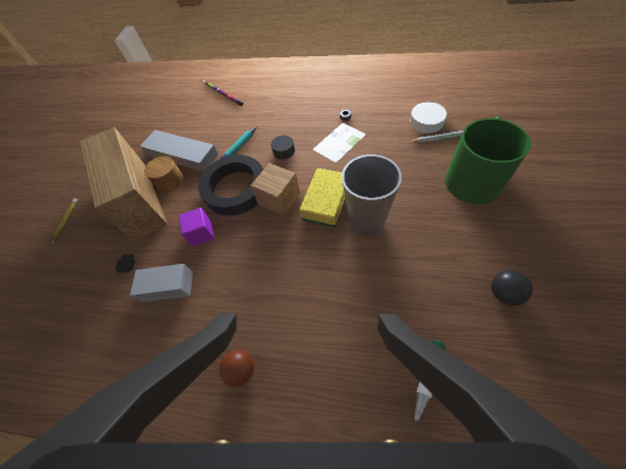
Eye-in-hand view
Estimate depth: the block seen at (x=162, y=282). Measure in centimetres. 41.9 cm
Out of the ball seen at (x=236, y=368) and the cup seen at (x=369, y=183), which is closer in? The ball
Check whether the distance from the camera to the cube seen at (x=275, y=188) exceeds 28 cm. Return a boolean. True
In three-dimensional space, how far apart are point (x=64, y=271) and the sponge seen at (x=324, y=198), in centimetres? 41.8 cm
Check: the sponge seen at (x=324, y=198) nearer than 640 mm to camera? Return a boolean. True
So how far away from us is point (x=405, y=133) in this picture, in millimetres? 556 mm
